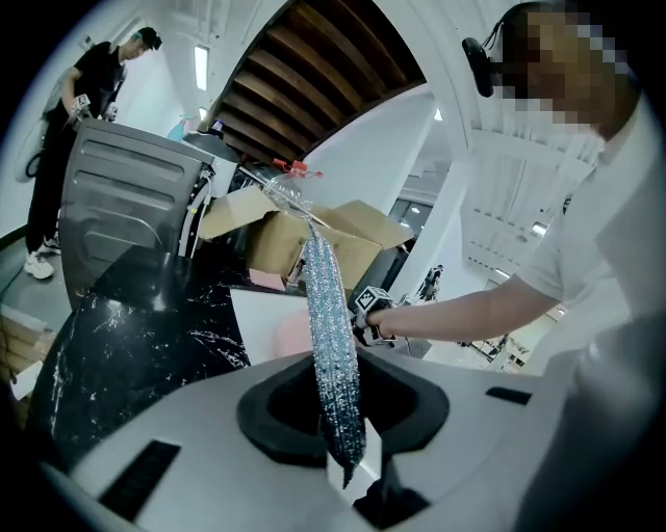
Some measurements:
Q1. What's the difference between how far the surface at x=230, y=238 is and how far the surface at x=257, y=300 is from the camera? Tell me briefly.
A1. Around 82.6 cm deeper.

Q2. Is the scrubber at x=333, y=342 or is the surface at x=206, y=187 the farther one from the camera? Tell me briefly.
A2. The more distant is the surface at x=206, y=187.

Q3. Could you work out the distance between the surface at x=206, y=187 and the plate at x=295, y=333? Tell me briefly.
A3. Roughly 55.8 cm in a straight line.

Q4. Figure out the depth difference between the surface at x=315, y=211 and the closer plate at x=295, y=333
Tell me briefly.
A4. 73.8 cm, approximately.

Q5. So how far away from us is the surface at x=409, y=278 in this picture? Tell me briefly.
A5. 165.4 cm or so.

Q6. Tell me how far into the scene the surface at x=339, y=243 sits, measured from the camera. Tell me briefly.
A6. It's about 63.7 cm away.

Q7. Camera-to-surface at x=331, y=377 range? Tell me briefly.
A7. 6.9 cm.

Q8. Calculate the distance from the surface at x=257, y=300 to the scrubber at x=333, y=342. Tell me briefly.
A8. Somewhere around 37.1 cm.

